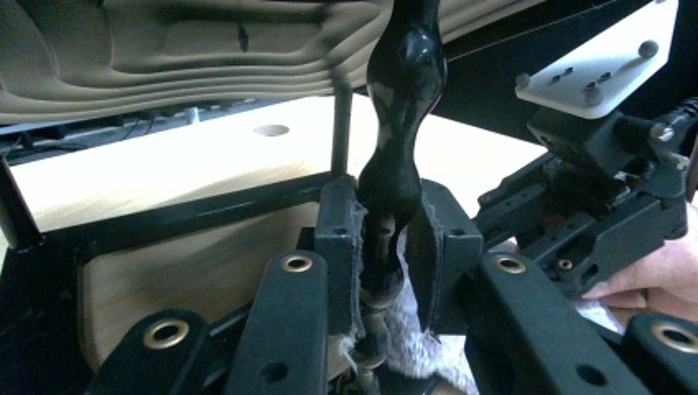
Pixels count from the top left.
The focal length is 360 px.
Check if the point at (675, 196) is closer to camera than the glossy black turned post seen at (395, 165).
no
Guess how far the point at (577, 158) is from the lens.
0.168 meters
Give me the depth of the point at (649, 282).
0.182 meters
